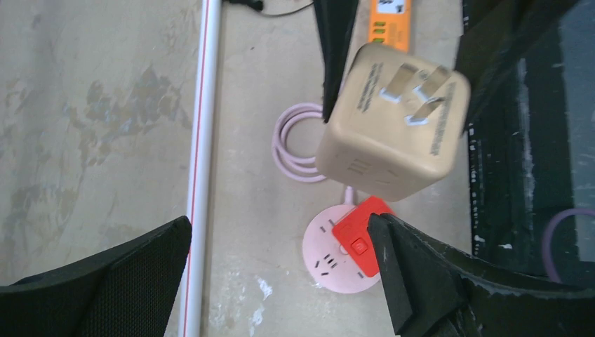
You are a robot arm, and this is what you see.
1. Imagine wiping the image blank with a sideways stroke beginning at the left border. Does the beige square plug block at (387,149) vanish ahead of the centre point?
no
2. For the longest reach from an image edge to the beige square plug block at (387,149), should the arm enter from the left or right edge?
left
